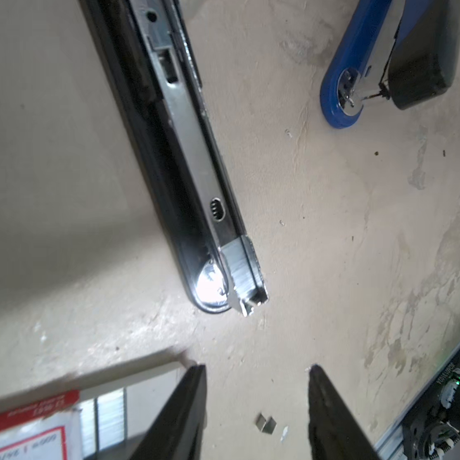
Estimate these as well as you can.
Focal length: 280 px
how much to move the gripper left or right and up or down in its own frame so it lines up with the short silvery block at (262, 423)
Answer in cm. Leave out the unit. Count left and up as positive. (-0.7, -12.0)
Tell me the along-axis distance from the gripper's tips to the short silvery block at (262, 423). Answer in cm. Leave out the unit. 5.5
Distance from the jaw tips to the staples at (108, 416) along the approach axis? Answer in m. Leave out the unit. 0.019
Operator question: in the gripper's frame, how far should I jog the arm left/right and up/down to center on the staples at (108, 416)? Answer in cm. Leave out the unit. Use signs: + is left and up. (6.8, -4.8)
